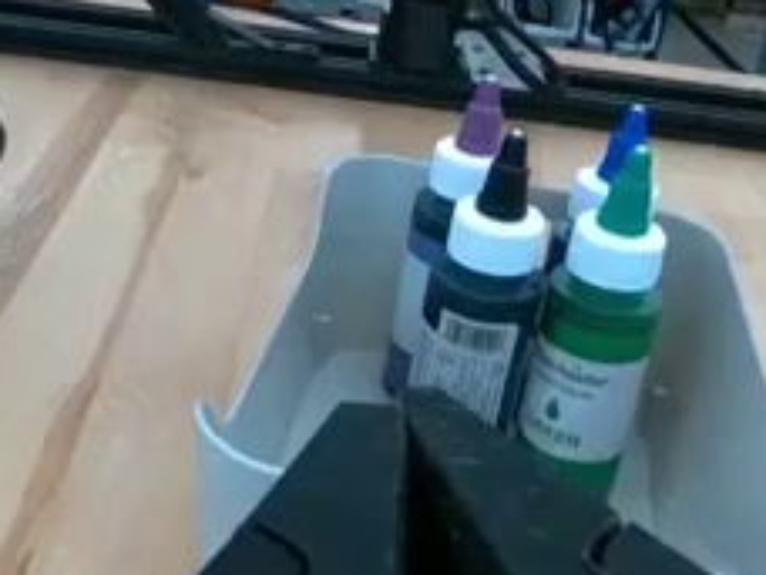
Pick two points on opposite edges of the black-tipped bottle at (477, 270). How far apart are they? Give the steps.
Physical size ≈ 3.2 cm
Edge pixels: (441, 262), (542, 286)
Apparent size = √((542 - 441)² + (286 - 262)²) = 104 px
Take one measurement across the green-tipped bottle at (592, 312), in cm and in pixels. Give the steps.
Physical size ≈ 3.2 cm
Edge pixels: (548, 302), (656, 328)
Apparent size = √((656 - 548)² + (328 - 302)²) = 111 px
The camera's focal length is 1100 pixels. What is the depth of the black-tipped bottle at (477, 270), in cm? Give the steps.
Distance = focal length × physical size / apparent size = 1100 × 3.2 / 104 = 33.8 cm
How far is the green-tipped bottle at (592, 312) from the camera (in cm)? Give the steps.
Distance = focal length × physical size / apparent size = 1100 × 3.2 / 111 = 31.7 cm
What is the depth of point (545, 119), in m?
0.698
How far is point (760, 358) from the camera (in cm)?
31.1
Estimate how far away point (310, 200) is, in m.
0.556
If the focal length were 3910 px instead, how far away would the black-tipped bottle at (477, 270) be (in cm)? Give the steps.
Distance = focal length × physical size / apparent size = 3910 × 3.2 / 104 = 120.3 cm
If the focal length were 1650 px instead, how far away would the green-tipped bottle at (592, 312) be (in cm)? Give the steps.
Distance = focal length × physical size / apparent size = 1650 × 3.2 / 111 = 47.6 cm
